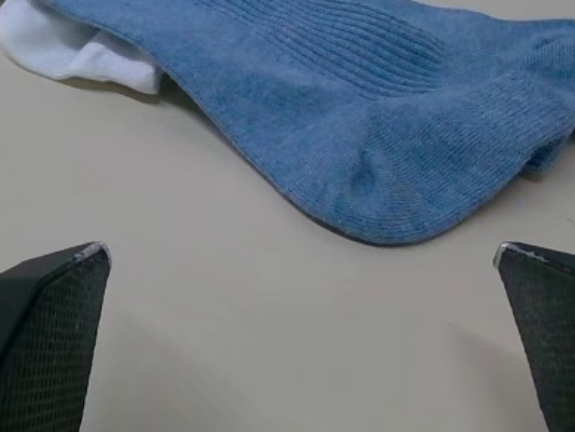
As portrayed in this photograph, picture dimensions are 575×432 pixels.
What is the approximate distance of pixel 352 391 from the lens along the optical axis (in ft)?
0.392

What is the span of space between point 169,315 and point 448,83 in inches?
4.98

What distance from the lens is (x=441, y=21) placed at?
23.6 centimetres

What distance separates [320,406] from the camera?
4.58 inches

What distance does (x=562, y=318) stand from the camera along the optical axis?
8.6cm

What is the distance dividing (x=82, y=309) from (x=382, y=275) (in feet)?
0.250

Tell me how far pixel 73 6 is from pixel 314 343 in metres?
0.141

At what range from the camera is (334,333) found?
12.9 cm

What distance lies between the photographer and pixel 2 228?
0.140 metres

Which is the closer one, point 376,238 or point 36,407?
point 36,407

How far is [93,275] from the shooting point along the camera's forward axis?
0.095m

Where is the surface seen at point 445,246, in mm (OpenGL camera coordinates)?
(41, -8, -152)

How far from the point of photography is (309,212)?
6.02 inches

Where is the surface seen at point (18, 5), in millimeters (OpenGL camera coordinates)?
(-99, 77, -204)

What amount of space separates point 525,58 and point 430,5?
0.055 metres

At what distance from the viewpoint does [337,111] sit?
18.2 cm

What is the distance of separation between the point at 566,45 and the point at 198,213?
0.154 metres

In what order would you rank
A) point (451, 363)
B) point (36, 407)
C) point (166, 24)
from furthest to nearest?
point (166, 24)
point (451, 363)
point (36, 407)

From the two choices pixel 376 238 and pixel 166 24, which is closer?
pixel 376 238

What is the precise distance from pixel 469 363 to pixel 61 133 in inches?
5.03

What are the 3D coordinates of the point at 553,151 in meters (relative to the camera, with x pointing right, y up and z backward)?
(0.078, 0.019, -0.172)

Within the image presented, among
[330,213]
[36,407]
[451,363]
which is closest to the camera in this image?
[36,407]

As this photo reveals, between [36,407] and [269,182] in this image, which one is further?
[269,182]
